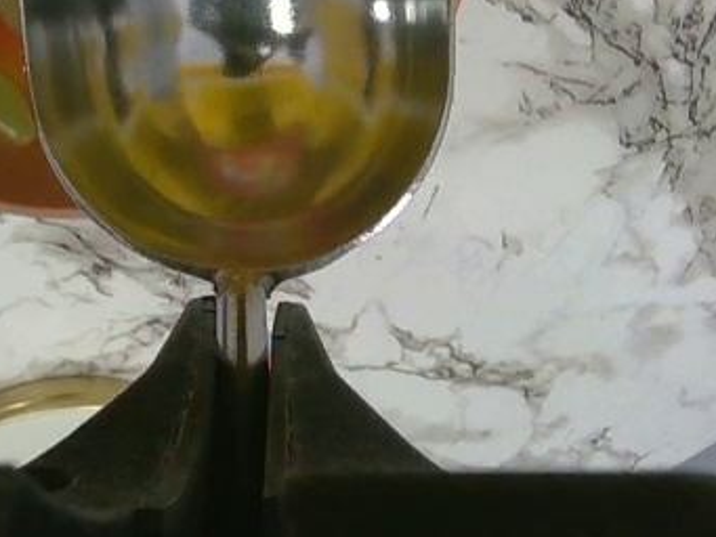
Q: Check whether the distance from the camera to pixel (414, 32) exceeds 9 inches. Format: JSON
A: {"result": false}
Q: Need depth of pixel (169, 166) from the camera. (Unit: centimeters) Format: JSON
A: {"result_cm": 11.5}
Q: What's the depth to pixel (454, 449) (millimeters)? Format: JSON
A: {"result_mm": 375}
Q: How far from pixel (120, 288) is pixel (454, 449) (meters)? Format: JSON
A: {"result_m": 0.193}
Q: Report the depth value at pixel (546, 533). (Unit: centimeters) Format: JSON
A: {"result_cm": 3.4}
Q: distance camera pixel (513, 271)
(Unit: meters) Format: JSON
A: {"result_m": 0.285}
